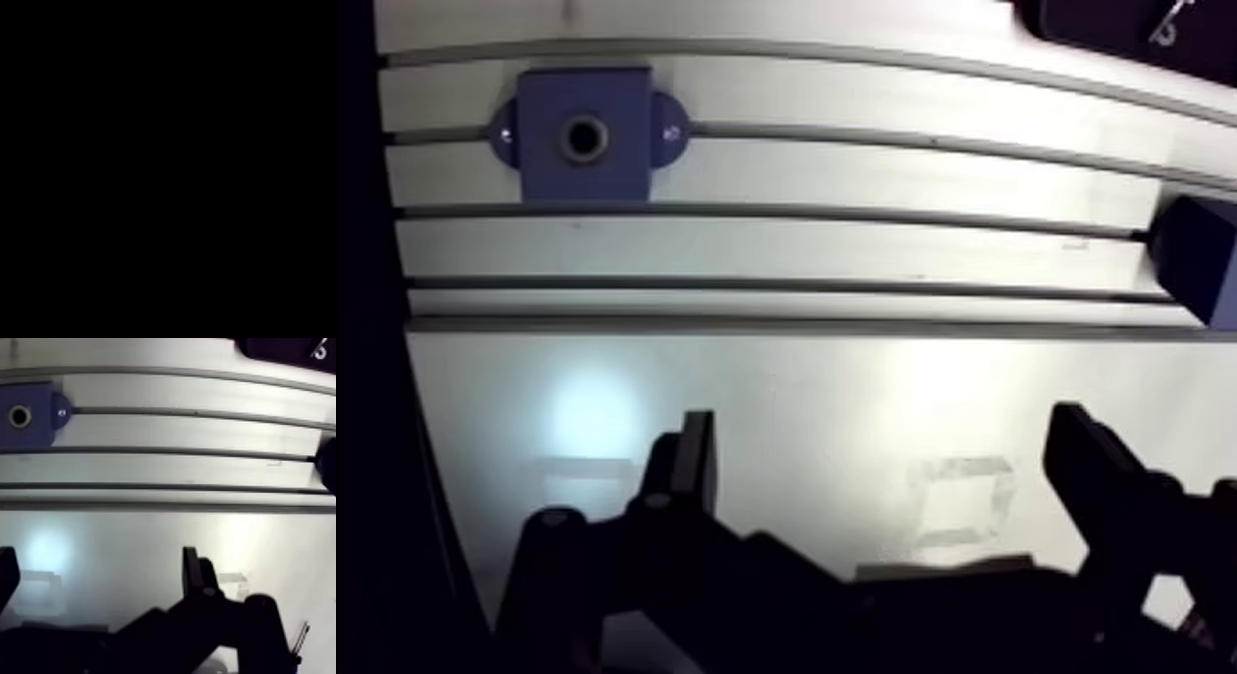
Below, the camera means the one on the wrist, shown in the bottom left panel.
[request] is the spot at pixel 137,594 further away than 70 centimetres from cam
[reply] No
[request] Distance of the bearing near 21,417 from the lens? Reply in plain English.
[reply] About 36 centimetres from the camera.
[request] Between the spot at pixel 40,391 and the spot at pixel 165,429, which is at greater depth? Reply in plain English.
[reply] The spot at pixel 165,429.
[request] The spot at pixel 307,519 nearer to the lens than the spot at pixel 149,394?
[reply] No
